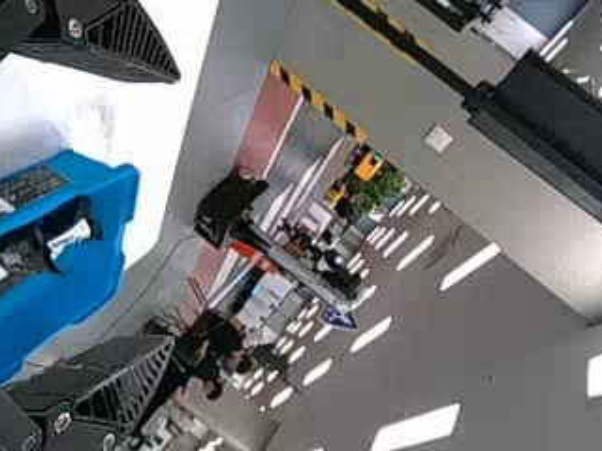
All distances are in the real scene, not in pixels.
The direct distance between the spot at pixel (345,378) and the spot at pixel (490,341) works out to 3.0m.
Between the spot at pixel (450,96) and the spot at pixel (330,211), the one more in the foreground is the spot at pixel (450,96).
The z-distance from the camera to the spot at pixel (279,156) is 4.5m.
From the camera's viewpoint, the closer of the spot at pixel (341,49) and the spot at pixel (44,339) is the spot at pixel (44,339).
